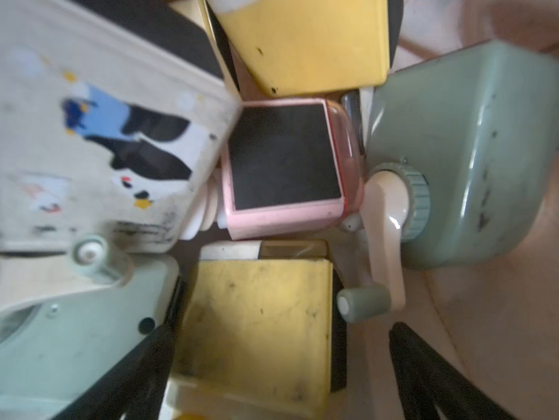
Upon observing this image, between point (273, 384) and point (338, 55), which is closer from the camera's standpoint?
point (273, 384)

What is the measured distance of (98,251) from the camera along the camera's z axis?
0.072 meters

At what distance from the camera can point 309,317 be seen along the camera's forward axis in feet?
0.293

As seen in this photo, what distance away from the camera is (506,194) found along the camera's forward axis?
0.089m

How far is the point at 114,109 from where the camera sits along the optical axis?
0.057 metres

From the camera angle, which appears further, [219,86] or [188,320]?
[188,320]

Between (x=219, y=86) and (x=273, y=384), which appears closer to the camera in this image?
(x=219, y=86)

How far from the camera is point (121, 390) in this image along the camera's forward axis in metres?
0.067

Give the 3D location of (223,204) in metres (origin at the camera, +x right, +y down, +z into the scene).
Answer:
(-0.024, -0.002, 0.102)

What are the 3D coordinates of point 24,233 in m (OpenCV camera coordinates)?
(-0.075, 0.006, 0.069)

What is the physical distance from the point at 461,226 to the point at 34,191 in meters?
0.137

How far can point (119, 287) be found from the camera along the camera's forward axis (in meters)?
0.085

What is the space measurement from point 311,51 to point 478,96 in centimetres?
6.8

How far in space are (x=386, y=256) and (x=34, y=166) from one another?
0.117 m

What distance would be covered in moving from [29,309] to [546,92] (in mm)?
200

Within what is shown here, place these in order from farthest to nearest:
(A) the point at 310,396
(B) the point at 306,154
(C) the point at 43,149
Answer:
1. (B) the point at 306,154
2. (A) the point at 310,396
3. (C) the point at 43,149

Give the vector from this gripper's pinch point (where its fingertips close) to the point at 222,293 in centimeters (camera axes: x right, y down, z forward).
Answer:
(-2.6, -1.5, 0.8)

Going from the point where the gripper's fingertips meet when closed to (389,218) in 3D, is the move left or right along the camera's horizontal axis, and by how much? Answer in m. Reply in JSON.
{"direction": "right", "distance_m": 0.045}

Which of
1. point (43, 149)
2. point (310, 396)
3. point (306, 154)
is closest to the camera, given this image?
point (43, 149)

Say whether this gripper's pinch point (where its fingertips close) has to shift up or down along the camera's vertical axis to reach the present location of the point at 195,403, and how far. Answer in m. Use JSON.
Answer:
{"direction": "down", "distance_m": 0.021}

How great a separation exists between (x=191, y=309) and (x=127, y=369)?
35mm

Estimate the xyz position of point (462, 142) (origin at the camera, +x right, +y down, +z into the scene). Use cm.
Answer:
(6.7, -2.3, 8.6)

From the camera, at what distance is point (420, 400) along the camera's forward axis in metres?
0.080

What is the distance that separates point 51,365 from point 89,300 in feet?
0.070

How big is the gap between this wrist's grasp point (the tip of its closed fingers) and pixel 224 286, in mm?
32

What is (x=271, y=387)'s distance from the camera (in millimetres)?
85

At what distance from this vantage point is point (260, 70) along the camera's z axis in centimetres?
12.3
